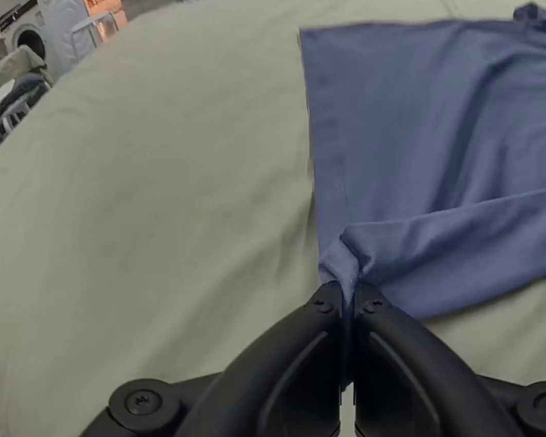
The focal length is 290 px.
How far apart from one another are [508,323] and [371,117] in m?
0.195

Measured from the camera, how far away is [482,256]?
0.435ft

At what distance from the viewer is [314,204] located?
19.3 centimetres

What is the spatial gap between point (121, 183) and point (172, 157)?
0.056 metres

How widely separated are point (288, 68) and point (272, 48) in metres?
0.079

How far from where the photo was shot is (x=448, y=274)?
0.134 m

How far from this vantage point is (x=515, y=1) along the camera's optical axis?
0.414 m

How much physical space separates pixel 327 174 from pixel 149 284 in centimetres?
14.6

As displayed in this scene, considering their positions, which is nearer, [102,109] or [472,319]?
[472,319]

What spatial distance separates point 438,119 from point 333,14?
0.365 meters

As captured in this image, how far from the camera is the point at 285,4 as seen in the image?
1.705 feet

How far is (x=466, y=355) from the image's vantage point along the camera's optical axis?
11.8 centimetres

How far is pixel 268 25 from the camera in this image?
439mm

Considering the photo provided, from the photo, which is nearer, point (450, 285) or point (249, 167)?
point (450, 285)

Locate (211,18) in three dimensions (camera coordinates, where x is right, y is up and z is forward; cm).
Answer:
(-16.8, 44.1, 55.7)

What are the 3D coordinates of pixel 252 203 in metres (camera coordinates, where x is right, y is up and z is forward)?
(-0.014, 0.010, 0.206)

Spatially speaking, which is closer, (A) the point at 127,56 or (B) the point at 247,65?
(B) the point at 247,65

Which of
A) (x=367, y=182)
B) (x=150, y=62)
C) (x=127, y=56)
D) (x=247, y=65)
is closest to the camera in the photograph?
(x=367, y=182)

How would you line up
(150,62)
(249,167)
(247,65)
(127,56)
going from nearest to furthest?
(249,167) < (247,65) < (150,62) < (127,56)

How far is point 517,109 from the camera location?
0.196m

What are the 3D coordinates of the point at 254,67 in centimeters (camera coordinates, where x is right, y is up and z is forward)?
(-3.1, 18.9, 33.9)

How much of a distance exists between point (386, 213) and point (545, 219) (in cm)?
10.6

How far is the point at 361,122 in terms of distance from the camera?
23.1cm
